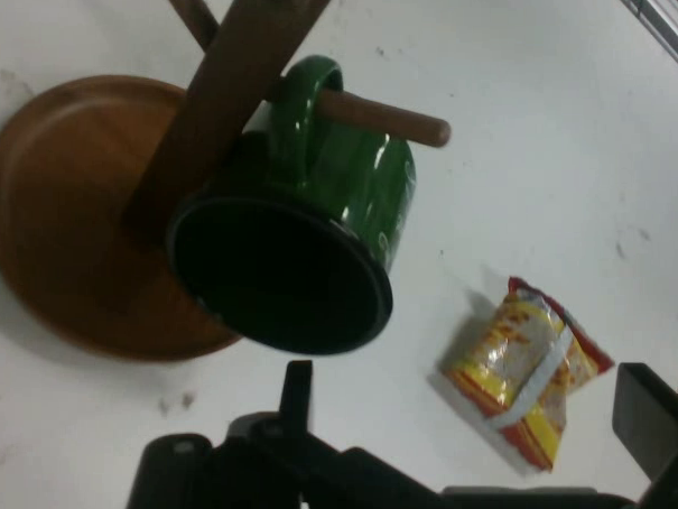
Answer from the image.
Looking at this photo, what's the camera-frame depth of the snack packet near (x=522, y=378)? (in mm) Approximately 377 millimetres
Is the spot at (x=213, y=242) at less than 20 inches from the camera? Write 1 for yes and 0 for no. 1
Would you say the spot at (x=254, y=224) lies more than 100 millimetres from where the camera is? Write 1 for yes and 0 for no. 1
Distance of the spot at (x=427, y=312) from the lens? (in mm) Approximately 395 millimetres
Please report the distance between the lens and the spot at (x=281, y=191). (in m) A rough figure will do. Approximately 0.22 metres
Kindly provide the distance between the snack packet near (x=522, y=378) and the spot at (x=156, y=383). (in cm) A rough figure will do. Approximately 20 centimetres
